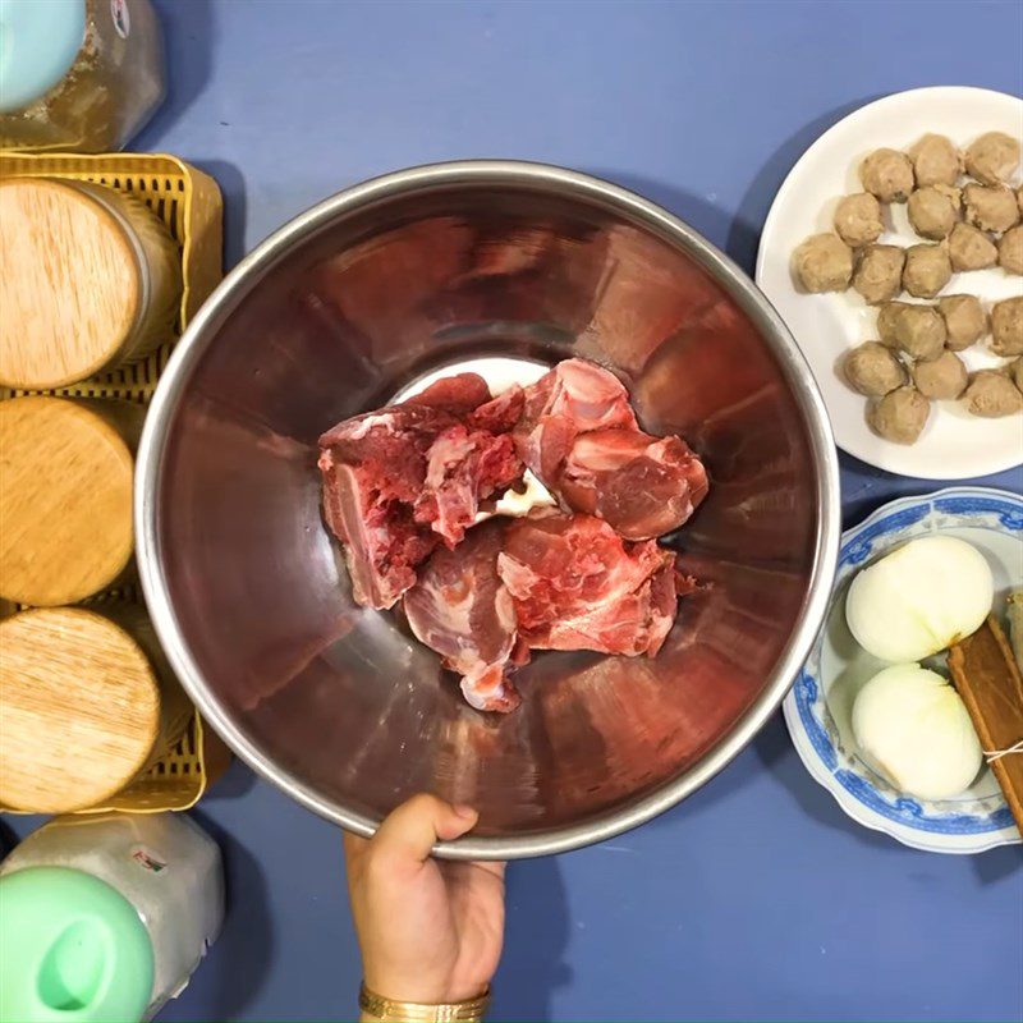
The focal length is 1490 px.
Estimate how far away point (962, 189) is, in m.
0.819
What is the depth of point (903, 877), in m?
0.873
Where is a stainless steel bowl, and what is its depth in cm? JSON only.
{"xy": [402, 330], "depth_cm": 82.3}
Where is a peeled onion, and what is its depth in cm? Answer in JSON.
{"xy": [920, 599], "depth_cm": 80.1}
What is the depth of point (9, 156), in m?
0.823
